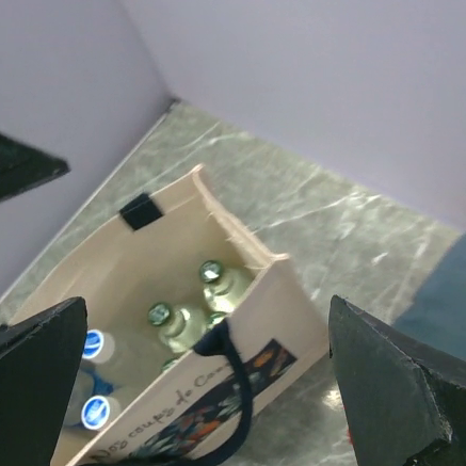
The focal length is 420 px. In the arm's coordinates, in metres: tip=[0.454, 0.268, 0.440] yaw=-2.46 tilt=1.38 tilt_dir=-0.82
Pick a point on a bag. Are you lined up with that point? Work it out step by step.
Bag: pixel (187, 423)
Spot straight below the gripper: (336, 426)
Offset right in the picture ≈ -0.137 m
Offset up in the picture ≈ -0.006 m
Picture right, in the arm's axes = (cos(yaw), sin(yaw)) = (cos(-2.46), sin(-2.46)) = (-0.777, -0.630)
Picture up, in the arm's axes = (-sin(yaw), cos(yaw)) = (0.630, -0.777)
Move = offset right × picture right + offset up × picture up = -0.137 × (-0.777, -0.630) + (-0.006) × (0.630, -0.777) = (0.103, 0.091) m
Goal = tip + move = (0.454, 0.268) + (0.103, 0.091) = (0.557, 0.359) m
Distance to move = √(0.103² + 0.091²) = 0.137 m
Lined up (within 0.02 m)? 0.137 ≥ 0.02, so no
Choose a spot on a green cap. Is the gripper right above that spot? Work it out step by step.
Green cap: pixel (210, 271)
Spot straight below the gripper: (336, 426)
Offset right in the picture ≈ -0.097 m
Offset up in the picture ≈ 0.143 m
Picture right, in the arm's axes = (cos(yaw), sin(yaw)) = (cos(-2.46), sin(-2.46)) = (-0.777, -0.630)
Picture up, in the arm's axes = (-sin(yaw), cos(yaw)) = (0.630, -0.777)
Move = offset right × picture right + offset up × picture up = -0.097 × (-0.777, -0.630) + 0.143 × (0.630, -0.777) = (0.165, -0.050) m
Goal = tip + move = (0.454, 0.268) + (0.165, -0.050) = (0.619, 0.218) m
Distance to move = √(0.165² + (-0.050)²) = 0.172 m
Lined up (within 0.02 m)? 0.172 ≥ 0.02, so no
